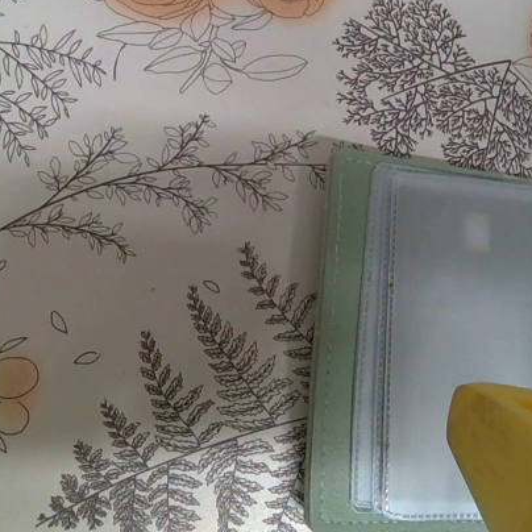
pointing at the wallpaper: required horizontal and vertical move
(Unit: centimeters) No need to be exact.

Move 4 cm left and 3 cm up.

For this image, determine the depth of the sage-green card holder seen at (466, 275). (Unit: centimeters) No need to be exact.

About 15 cm.

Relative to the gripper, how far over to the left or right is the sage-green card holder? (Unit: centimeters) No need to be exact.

For the sage-green card holder: 7 cm right.

